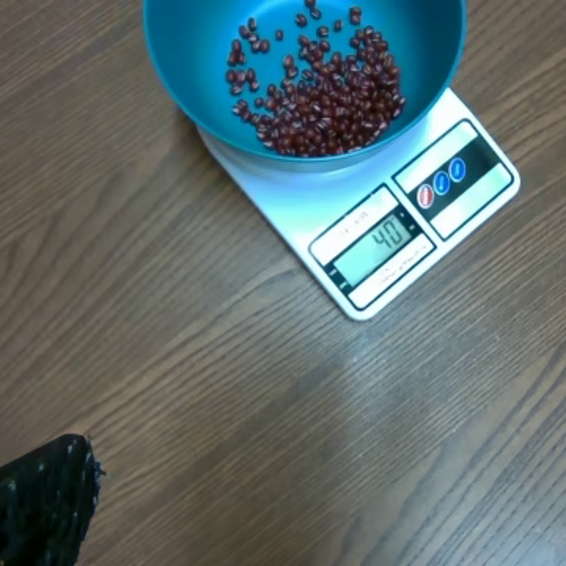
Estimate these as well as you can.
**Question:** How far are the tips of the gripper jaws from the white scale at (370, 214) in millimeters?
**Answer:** Roughly 253 mm.

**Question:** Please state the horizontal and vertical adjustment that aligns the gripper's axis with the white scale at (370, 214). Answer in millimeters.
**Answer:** Move 15 mm right and 34 mm down.

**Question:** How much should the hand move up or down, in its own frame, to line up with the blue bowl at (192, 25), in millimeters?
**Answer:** Move 77 mm up.

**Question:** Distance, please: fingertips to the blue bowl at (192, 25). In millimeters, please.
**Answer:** 288 mm in a straight line.

